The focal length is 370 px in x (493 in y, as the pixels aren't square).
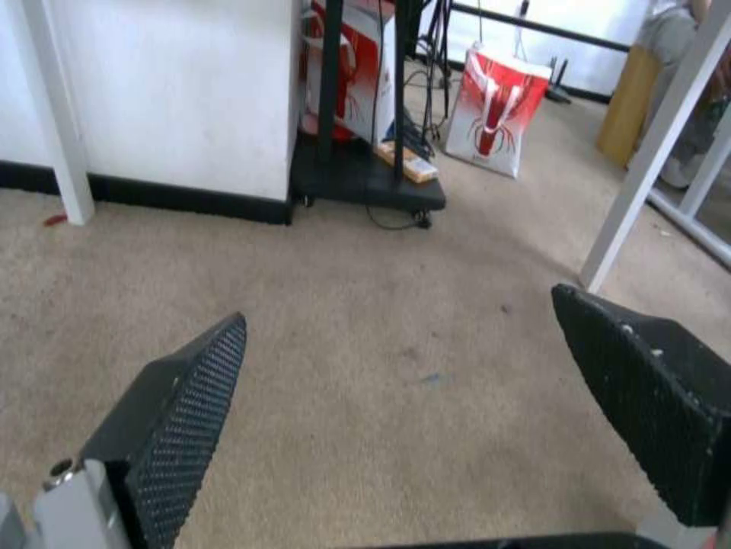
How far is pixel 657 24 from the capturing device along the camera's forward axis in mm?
1632

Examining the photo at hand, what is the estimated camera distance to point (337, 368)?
25.16 inches

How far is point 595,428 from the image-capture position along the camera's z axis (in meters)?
0.656

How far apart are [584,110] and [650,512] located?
2632mm

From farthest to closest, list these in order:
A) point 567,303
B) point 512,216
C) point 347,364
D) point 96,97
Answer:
point 512,216 → point 96,97 → point 347,364 → point 567,303

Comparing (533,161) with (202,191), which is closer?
(202,191)

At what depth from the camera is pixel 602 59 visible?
110.16 inches

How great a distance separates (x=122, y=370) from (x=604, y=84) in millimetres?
3488

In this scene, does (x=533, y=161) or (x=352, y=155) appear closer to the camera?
(x=352, y=155)

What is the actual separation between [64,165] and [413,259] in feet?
2.456

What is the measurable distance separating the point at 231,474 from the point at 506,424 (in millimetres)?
440

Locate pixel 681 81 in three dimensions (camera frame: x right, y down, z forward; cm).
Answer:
(64.0, -30.4, 74.6)

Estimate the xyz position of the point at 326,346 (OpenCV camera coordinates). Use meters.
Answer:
(-0.073, 0.089, 0.670)

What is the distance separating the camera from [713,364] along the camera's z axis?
0.074 metres

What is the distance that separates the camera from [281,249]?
840 millimetres

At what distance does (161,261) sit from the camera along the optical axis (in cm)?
74.3

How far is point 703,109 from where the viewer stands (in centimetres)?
158.3

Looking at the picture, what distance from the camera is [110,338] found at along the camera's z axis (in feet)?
1.957

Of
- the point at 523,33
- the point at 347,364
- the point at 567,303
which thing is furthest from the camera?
the point at 523,33

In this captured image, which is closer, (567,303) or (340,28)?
(567,303)

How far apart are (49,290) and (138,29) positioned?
39.9cm

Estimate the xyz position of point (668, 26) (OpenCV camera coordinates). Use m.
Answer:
(1.296, -0.821, 1.574)

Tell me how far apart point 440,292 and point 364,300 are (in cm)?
18.7
